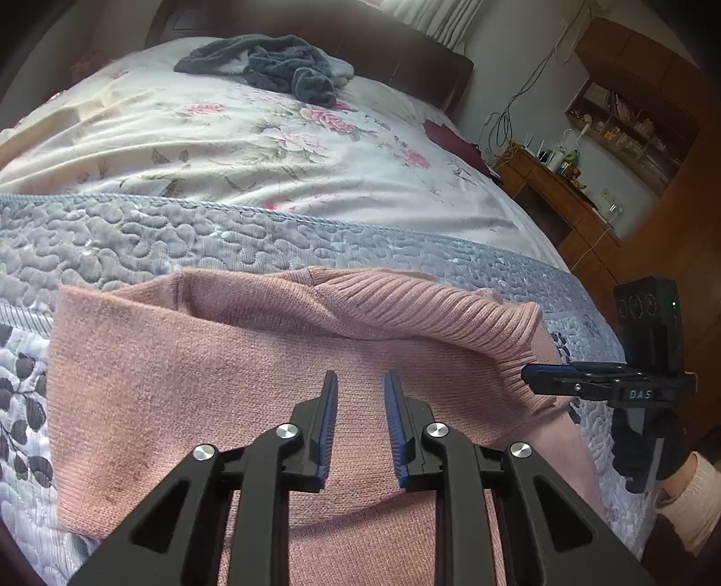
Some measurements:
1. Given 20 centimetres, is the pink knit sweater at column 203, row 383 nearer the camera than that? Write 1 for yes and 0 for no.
1
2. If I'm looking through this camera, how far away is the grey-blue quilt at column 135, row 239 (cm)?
17.9
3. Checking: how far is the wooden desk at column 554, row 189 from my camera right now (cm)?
144.8
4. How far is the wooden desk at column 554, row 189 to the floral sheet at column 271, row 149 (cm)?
192.6
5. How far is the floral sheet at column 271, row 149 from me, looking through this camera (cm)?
37.6
